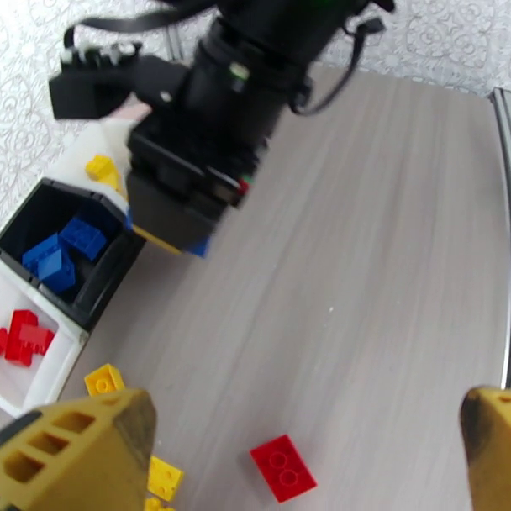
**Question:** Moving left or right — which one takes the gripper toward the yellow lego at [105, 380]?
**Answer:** left

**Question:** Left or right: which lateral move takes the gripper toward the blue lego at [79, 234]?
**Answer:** left

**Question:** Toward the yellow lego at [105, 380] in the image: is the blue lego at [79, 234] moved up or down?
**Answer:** down

